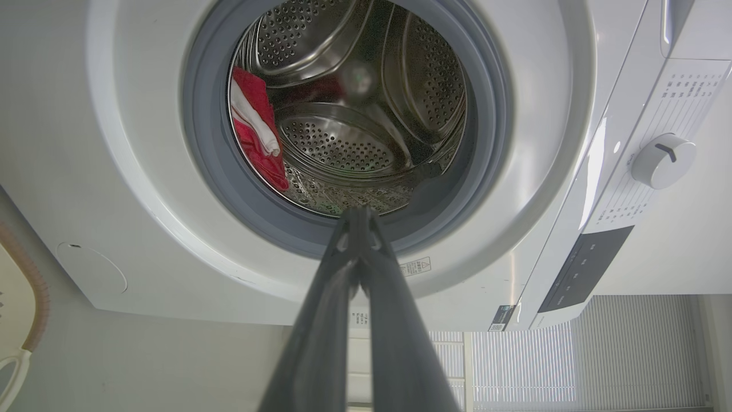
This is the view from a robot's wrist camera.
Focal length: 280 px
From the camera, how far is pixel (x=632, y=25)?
~0.224 meters
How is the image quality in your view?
Slightly hazy, but clear enough to see
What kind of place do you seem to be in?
Indoors, likely a laundry area
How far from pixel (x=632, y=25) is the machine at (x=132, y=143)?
~0.504 meters
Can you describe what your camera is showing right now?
My gripper is in front of an open front-loading washing machine, seen sideways, with a red and white piece of fabric inside its metal drum.
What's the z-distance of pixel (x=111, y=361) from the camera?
~0.539 meters
